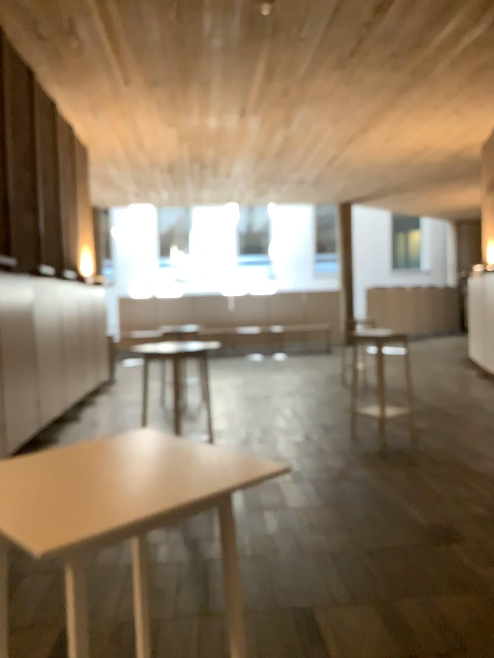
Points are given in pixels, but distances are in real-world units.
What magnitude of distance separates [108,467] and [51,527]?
308 millimetres

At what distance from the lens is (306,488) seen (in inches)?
175

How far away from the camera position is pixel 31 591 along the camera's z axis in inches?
119

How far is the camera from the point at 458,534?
357 centimetres

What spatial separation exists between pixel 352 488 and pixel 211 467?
11.3 ft

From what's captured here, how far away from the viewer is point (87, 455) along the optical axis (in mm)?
1380

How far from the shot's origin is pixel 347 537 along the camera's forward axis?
358cm

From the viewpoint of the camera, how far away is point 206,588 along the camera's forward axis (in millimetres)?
2996

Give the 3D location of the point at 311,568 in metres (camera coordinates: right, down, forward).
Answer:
(0.38, 1.42, 3.19)

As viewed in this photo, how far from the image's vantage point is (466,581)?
300cm

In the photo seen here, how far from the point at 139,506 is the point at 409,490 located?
3.75m

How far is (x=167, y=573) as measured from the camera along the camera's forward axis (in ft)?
10.3

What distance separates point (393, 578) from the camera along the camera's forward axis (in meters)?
3.05

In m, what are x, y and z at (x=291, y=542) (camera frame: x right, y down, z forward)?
(0.28, 1.40, 3.53)

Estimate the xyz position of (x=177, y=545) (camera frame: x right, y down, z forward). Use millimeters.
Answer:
(-431, 1406, 3504)
